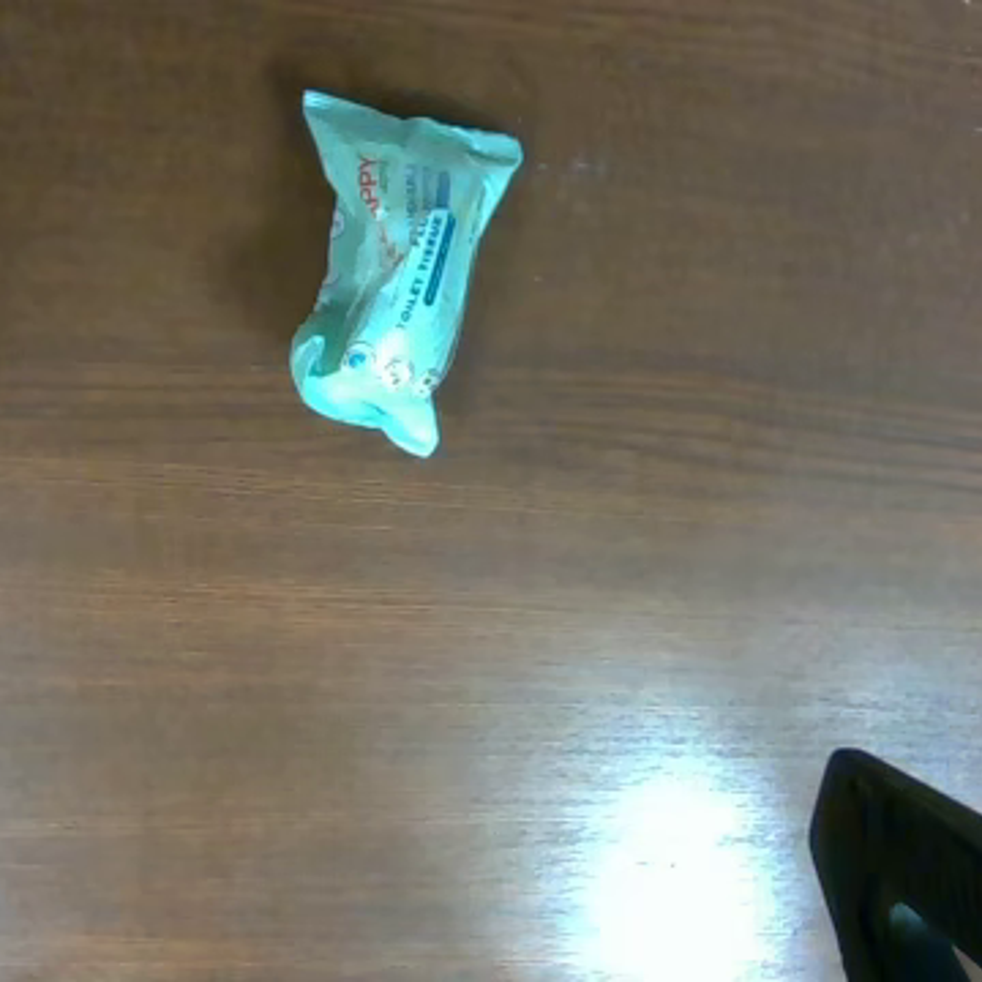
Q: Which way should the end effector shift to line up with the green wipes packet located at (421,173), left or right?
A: I'd say right.
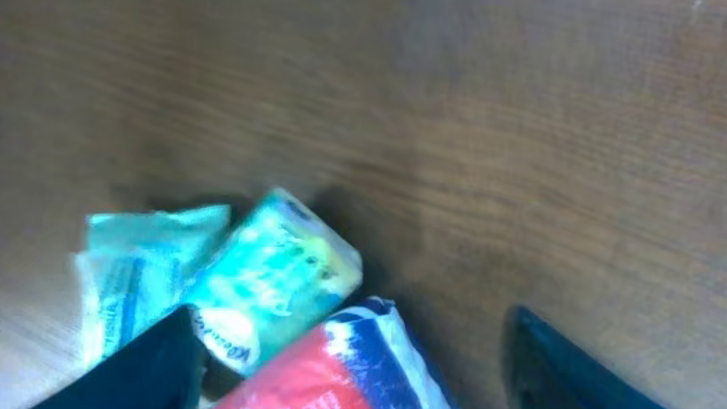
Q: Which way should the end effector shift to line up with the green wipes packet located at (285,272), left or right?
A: I'd say left.
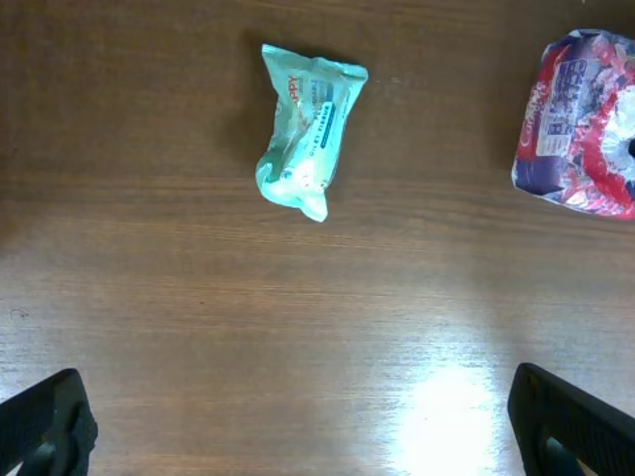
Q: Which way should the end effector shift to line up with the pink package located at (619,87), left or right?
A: I'd say right.
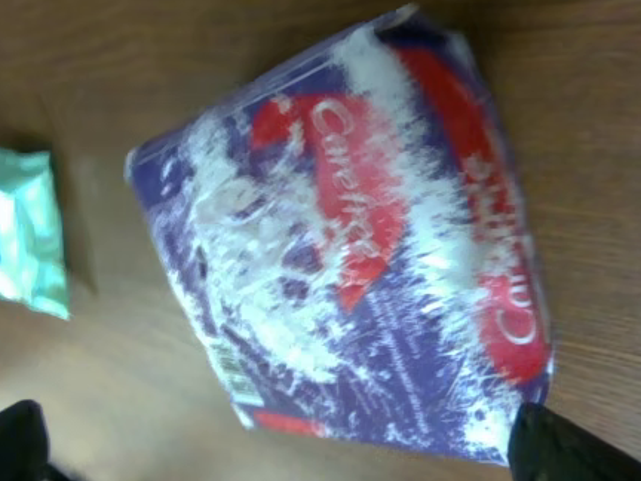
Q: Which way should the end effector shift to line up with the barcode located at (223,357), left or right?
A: I'd say left.
